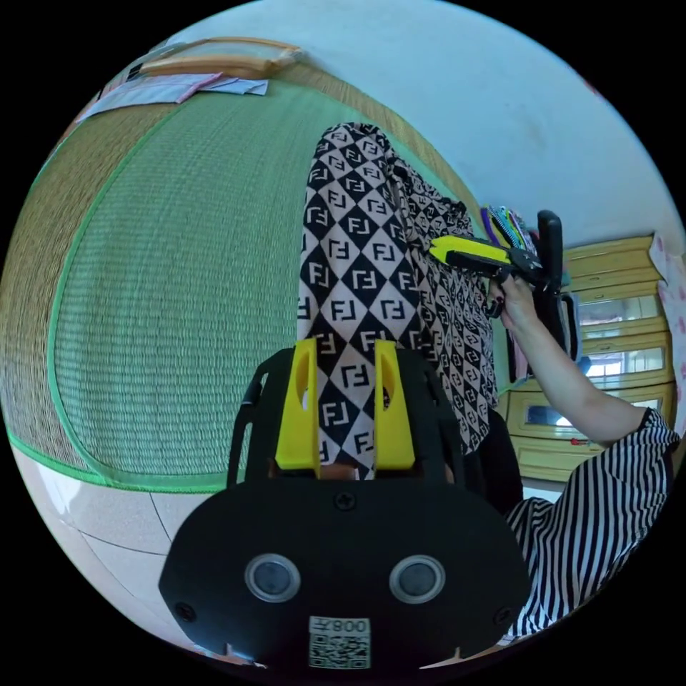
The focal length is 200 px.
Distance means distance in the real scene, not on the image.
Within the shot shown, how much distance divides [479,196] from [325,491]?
4.465 ft

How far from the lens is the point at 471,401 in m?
0.33

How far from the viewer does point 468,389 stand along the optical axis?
0.33 meters

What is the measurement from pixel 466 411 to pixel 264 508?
0.36 meters

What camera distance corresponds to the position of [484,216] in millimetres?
767

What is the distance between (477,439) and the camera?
0.30 m

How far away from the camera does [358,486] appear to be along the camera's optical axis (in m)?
0.05

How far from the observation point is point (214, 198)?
12.5 centimetres

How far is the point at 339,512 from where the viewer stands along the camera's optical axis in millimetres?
44

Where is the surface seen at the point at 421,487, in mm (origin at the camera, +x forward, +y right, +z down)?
(49, 22, 41)

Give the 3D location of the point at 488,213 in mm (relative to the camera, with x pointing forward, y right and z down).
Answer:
(750, 734, -715)

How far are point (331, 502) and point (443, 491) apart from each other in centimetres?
3.3

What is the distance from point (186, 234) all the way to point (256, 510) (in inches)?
7.34

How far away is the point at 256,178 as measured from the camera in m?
0.15

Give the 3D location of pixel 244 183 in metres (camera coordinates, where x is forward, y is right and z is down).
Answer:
(0.140, -0.103, -0.163)

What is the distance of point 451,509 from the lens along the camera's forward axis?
42 mm

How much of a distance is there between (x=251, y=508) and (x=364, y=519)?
0.105ft
